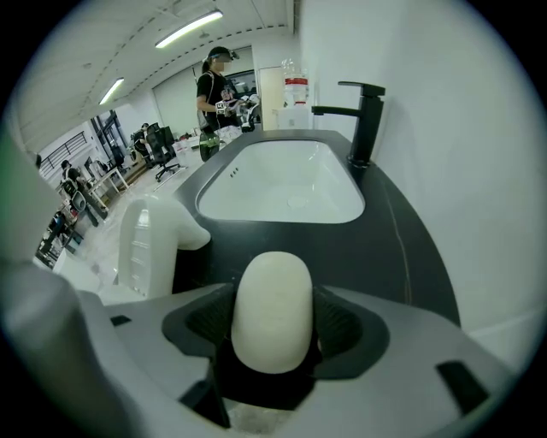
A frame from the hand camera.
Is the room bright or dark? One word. Bright
Measure the straight-line distance from the black faucet at pixel <364, 121> to the surface at <356, 180>. 13.4 cm
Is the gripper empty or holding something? The gripper is holding a smooth, white, rounded object.
Between the black faucet at pixel <364, 121> and the surface at <268, 236>, which is further from where the shot was taken? the black faucet at pixel <364, 121>
Between the surface at <354, 124> and the surface at <161, 241>, which is further from where the shot was taken? the surface at <354, 124>
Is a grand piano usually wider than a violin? Yes, a grand piano is much wider than a violin.
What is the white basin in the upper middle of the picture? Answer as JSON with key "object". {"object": "sink"}
